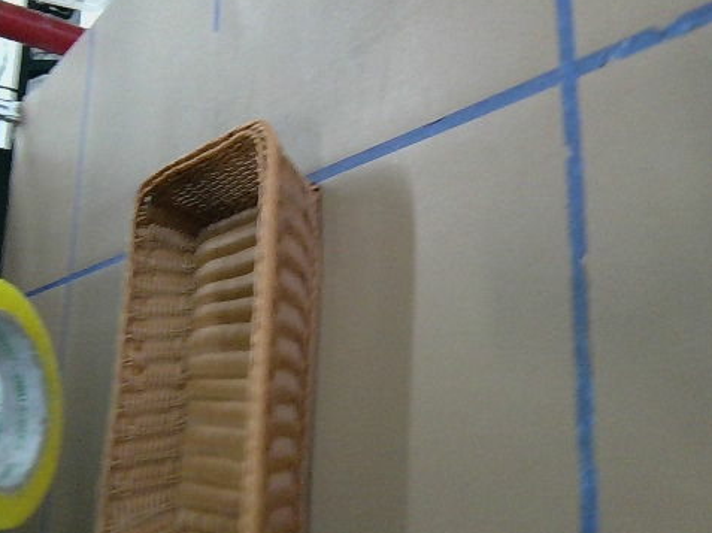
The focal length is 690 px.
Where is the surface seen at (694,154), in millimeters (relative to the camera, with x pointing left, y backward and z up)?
(-155, -322, 51)

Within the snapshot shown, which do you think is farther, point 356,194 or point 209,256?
point 209,256

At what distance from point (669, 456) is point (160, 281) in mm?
475

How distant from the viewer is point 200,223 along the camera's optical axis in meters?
0.654

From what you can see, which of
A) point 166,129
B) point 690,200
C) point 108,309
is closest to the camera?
point 690,200

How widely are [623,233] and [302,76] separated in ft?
1.081

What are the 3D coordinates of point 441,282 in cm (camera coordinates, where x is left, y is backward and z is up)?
(-5.3, -43.0, -1.0)

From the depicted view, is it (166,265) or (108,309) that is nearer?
(166,265)

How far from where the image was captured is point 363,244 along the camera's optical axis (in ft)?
1.612

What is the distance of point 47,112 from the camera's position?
120.1 cm

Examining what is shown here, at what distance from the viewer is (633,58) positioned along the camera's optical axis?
352mm

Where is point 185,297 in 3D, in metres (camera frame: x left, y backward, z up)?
(0.163, -0.657, -0.030)

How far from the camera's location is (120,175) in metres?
0.881

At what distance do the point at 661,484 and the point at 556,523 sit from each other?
0.060 meters

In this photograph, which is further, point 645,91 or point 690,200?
point 645,91

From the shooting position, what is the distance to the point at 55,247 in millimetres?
1058

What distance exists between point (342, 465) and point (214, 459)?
0.507ft

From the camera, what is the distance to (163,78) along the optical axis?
2.669 feet

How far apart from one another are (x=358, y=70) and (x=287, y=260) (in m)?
0.156

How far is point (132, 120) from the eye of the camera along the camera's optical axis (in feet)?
2.867

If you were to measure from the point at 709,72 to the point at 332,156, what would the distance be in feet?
0.917

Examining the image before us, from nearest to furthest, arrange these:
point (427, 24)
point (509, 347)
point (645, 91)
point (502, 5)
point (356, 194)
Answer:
point (645, 91)
point (509, 347)
point (502, 5)
point (427, 24)
point (356, 194)

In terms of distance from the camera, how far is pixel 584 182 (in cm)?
36.4
